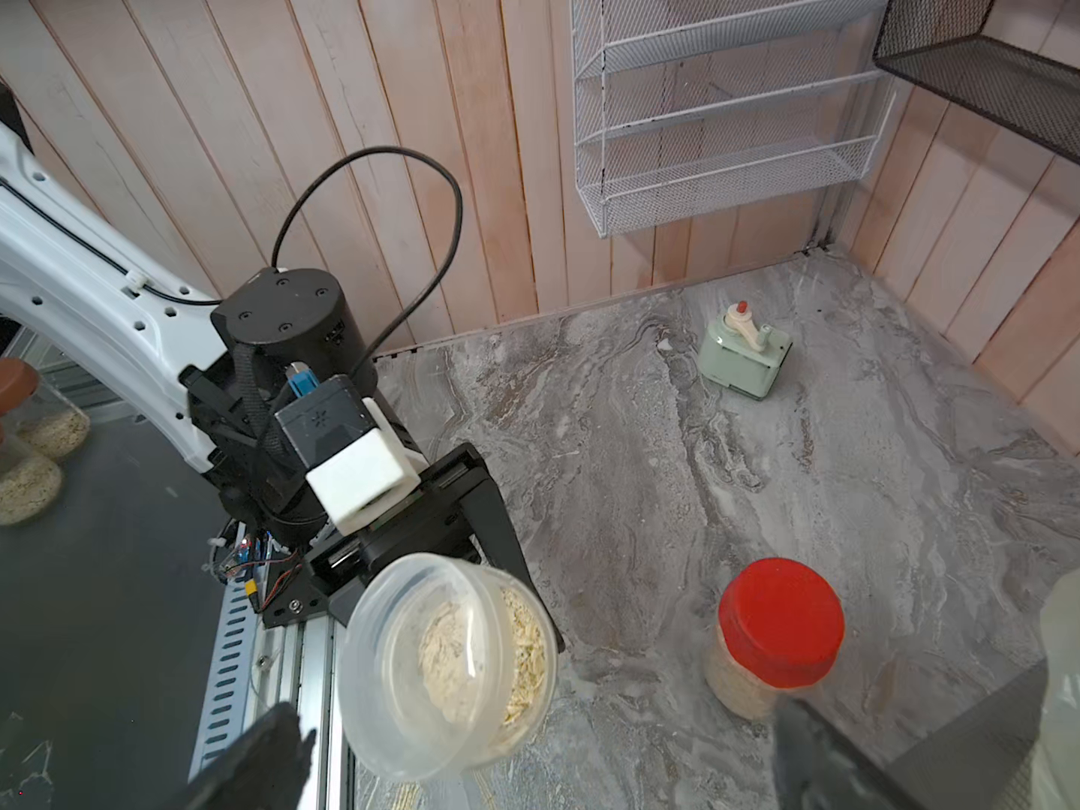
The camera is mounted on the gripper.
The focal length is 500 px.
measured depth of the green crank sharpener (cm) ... 54.3
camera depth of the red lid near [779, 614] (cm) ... 31.1
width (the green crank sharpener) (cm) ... 8.6
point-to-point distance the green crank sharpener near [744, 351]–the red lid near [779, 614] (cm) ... 31.0
